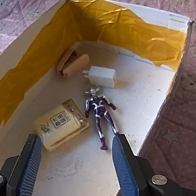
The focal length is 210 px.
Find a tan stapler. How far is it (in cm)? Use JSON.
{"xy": [72, 63], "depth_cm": 38.3}
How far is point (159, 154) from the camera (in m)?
0.270
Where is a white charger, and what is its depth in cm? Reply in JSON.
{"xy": [102, 77], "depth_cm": 34.4}
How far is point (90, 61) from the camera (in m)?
0.407
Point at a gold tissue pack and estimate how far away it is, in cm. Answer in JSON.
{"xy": [61, 125], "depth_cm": 30.6}
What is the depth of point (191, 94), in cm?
31.5
